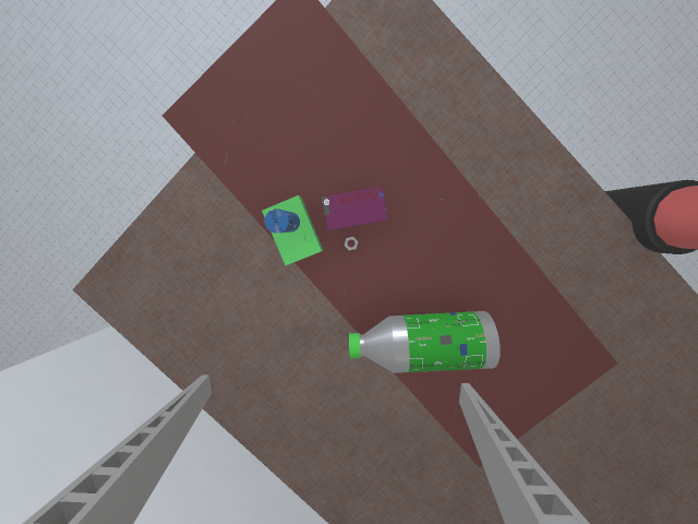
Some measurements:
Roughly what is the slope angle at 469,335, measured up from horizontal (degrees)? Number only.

30

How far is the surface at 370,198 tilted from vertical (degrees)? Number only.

90

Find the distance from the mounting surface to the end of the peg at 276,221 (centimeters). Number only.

6

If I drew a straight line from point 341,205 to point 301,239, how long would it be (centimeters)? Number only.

8

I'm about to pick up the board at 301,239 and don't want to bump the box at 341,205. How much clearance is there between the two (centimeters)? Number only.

2

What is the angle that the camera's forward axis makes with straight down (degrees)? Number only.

7

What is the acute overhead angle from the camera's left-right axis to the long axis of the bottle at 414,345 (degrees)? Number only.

4

